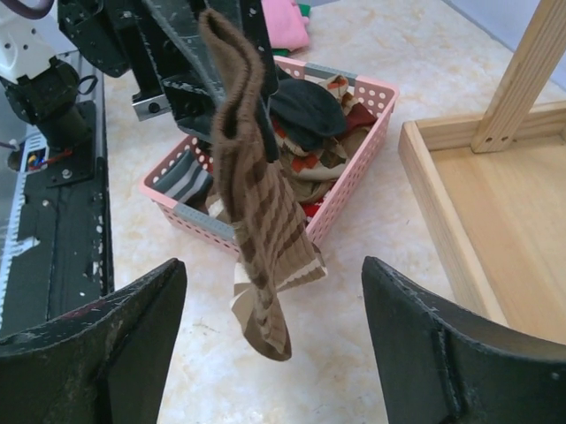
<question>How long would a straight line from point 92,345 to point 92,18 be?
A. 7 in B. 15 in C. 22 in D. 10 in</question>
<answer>D</answer>
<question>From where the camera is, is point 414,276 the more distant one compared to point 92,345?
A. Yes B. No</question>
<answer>A</answer>
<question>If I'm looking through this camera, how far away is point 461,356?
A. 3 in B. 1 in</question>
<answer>A</answer>
